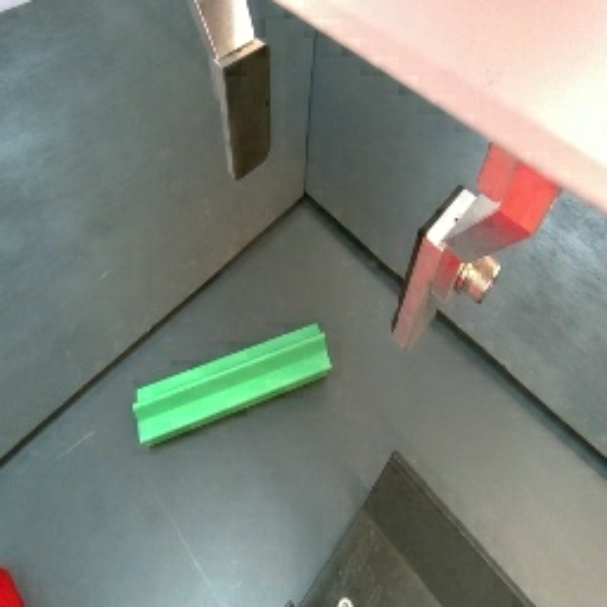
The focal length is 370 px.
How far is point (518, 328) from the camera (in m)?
0.304
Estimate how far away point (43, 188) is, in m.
0.284
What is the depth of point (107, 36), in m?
0.300
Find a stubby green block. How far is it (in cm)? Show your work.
Pixel: (197, 397)
Opposite edges: (137, 420), (326, 349)
Size in the image = √((326 − 137)² + (420 − 349)²) = 202 px
Physical size ≈ 15.0 cm
Depth = focal length × physical size ÷ size in the image = 370 × 15.0 ÷ 202 = 27.5 cm
